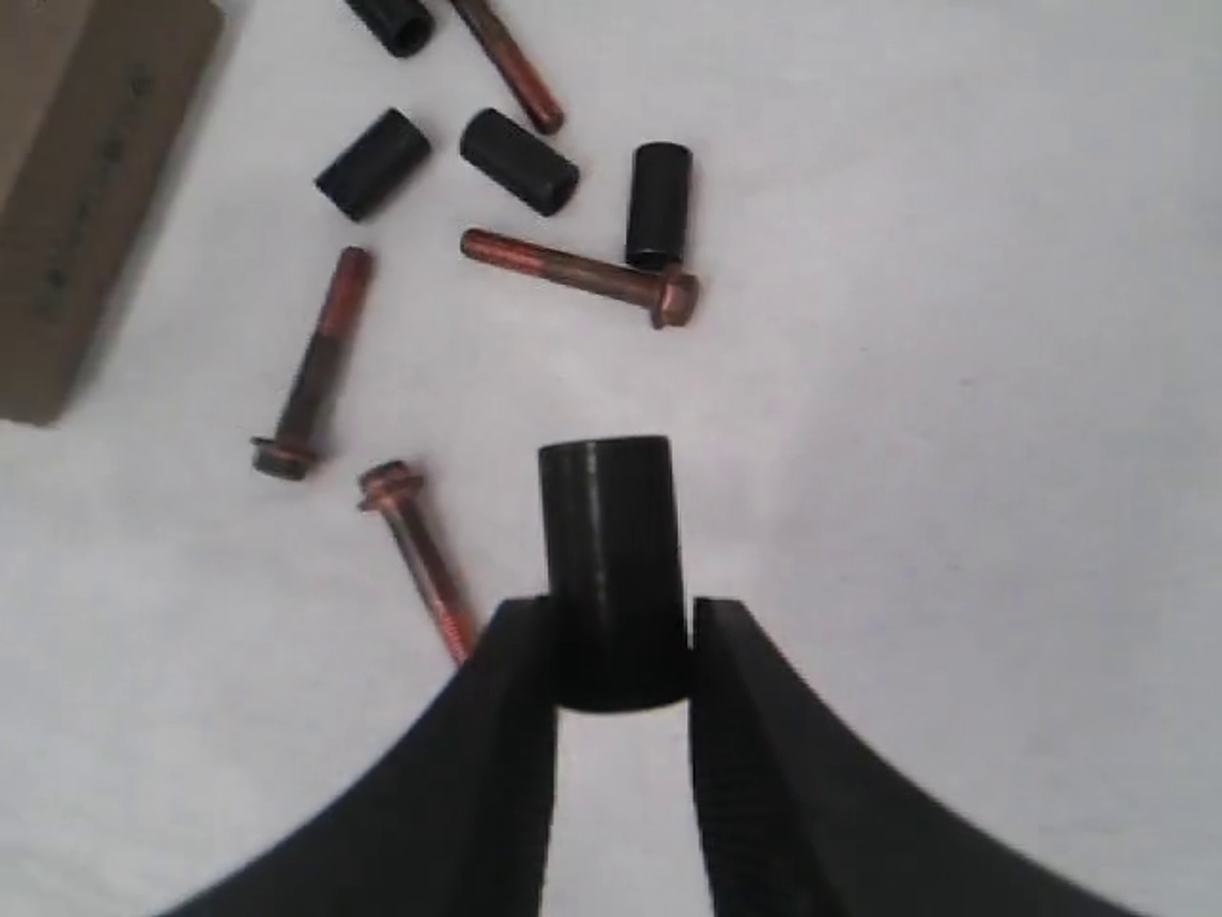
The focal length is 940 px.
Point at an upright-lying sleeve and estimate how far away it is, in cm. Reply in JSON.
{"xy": [659, 203], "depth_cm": 27.5}
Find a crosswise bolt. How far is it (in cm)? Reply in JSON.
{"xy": [573, 272], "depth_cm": 28.2}
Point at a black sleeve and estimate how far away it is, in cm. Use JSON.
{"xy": [610, 526], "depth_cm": 11.6}
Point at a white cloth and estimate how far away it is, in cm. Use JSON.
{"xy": [955, 497], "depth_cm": 26.9}
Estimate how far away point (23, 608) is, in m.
0.295
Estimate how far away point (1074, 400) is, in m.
0.269
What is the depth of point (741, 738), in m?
0.087
